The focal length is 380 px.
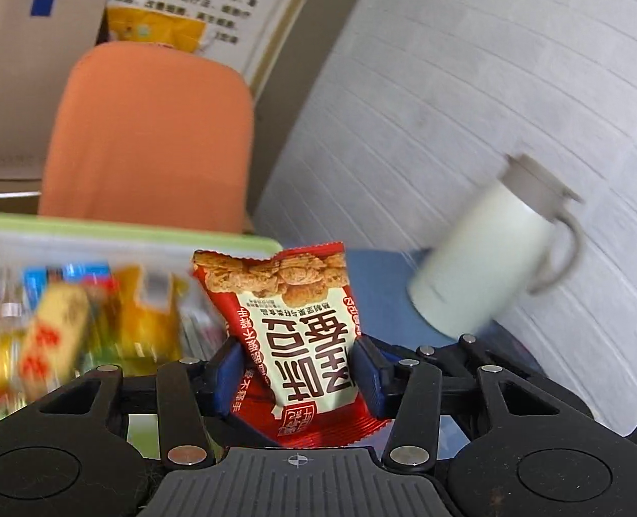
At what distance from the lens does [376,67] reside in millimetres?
795

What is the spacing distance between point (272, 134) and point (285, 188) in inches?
6.60

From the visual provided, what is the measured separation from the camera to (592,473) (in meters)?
0.047

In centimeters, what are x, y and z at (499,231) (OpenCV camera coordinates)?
(22.6, -3.4, 43.6)

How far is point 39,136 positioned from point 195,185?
33.3cm

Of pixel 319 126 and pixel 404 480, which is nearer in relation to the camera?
pixel 404 480

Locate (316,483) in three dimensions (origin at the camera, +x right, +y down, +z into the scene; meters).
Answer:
(0.000, 0.037, 0.054)

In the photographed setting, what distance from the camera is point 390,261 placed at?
1.954 feet

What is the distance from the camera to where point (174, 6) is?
69.0 centimetres

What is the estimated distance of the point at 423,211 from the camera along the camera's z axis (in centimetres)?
69.5

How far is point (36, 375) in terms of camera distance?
0.159 meters

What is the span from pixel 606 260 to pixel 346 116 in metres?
0.670

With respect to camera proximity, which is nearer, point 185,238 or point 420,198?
point 185,238

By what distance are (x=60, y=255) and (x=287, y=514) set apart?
0.273 meters

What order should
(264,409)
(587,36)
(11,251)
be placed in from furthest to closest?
(587,36)
(11,251)
(264,409)

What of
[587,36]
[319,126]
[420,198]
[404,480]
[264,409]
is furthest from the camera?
[319,126]

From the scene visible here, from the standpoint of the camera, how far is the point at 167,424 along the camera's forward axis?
0.069m

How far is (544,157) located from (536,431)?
567 mm

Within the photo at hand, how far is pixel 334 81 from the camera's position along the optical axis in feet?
3.017

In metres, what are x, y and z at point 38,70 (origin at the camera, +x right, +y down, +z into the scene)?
(-0.488, -0.334, 0.467)

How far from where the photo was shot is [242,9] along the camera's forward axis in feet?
2.527

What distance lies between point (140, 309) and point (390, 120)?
0.683 m
